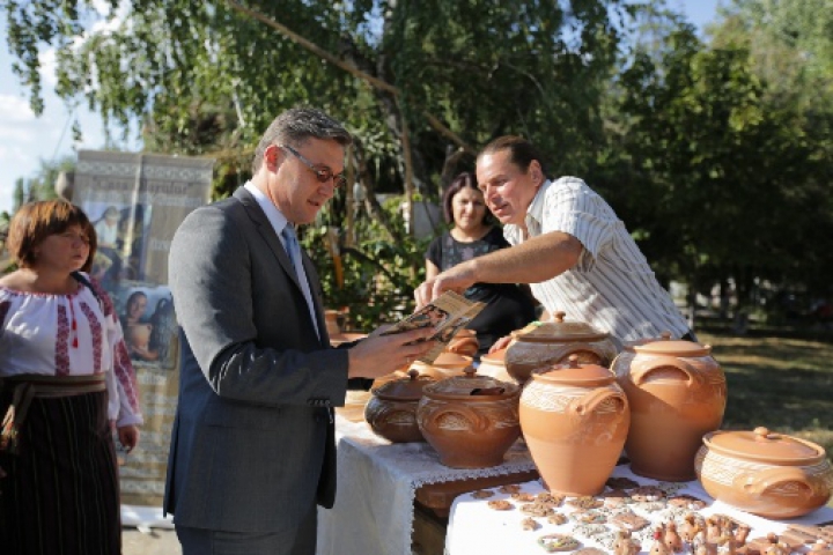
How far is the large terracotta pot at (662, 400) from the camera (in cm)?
169.1
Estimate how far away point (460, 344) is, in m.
2.88
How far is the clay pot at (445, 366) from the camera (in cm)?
247.1
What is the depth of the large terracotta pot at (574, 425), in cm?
162.5
